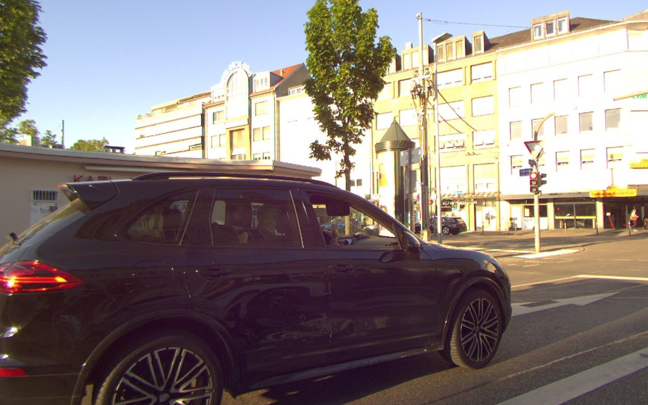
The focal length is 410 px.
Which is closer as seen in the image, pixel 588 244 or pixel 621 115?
pixel 588 244

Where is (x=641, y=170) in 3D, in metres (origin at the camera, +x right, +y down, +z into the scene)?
(25.76, -2.50, 34.82)

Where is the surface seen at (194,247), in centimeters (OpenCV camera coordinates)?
(-84, 28, 266)

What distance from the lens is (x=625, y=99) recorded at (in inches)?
1372

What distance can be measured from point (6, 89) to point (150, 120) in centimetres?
6532

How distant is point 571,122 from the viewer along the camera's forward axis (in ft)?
121

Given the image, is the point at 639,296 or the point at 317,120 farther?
the point at 317,120

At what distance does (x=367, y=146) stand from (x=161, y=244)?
45341mm

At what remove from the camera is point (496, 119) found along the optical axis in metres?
40.0

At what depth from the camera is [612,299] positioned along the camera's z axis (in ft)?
23.0

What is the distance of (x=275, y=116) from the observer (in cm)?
5380

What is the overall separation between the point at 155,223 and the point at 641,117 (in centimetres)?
4249

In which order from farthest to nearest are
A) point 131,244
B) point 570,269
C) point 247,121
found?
point 247,121 > point 570,269 > point 131,244

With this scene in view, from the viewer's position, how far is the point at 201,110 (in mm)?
61633

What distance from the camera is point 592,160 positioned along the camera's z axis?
118 feet

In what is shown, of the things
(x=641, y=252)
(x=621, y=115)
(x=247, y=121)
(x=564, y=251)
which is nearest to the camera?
(x=641, y=252)

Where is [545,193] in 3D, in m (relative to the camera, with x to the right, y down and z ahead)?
(18.88, -0.77, 36.25)

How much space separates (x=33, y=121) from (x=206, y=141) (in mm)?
25149

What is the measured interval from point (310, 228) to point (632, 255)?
14.5 metres

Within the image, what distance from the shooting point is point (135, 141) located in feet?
230

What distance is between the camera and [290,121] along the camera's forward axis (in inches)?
2086

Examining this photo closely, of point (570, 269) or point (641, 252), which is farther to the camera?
point (641, 252)

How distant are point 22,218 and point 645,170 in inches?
1690
